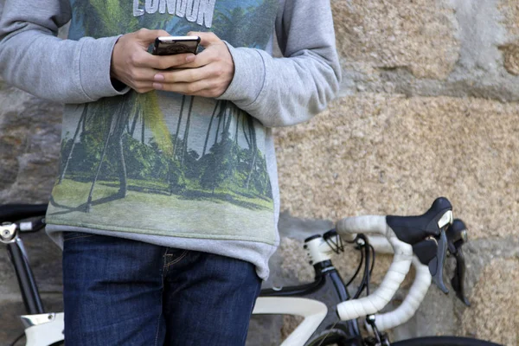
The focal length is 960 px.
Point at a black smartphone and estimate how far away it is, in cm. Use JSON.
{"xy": [176, 45], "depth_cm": 122.3}
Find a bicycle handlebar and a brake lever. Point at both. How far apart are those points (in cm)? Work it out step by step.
Bicycle handlebar: at (400, 249), depth ≈ 160.2 cm
Brake lever: at (458, 253), depth ≈ 168.2 cm
Difference in the image plane ≈ 11.3 cm
Depth difference = 168.2 − 160.2 = 8.0 cm
Straight-line distance = √(difference in the image plane² + depth difference²) = √(11.3² + 8.0²) = 13.8 cm
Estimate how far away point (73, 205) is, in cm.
130.9
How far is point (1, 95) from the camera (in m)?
1.771
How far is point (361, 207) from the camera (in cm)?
183.3
